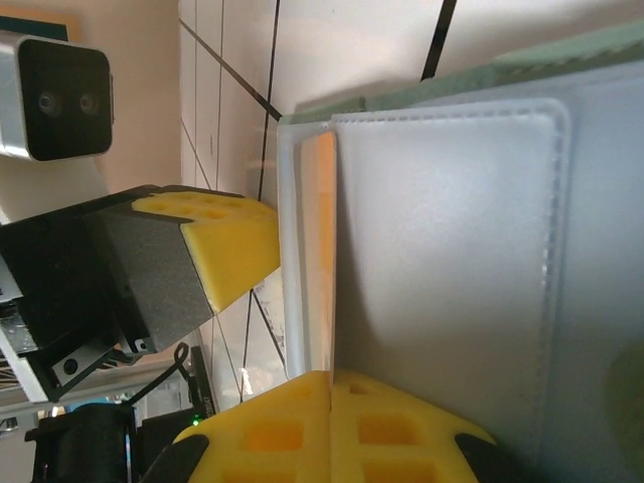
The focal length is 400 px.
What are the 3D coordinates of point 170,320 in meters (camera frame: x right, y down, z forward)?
(-0.056, 0.028, 0.148)

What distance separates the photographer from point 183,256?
0.434ft

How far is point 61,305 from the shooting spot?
0.473ft

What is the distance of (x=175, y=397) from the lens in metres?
0.44

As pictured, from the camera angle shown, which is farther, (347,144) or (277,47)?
(277,47)

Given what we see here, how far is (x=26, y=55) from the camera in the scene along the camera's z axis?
13.3 centimetres

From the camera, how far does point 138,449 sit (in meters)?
0.37

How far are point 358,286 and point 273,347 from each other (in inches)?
4.50

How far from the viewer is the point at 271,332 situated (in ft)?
0.65

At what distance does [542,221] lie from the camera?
57mm

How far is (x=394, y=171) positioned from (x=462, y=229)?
0.063 feet

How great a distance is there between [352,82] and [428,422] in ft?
0.28

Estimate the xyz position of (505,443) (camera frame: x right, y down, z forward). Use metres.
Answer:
(0.031, 0.033, 0.066)

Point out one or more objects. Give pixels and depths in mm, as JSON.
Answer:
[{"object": "pale sleeves", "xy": [443, 253], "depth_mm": 73}]

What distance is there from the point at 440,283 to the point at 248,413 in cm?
4.2

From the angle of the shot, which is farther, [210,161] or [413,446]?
[210,161]

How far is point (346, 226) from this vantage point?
0.10m

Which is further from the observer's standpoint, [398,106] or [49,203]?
[49,203]
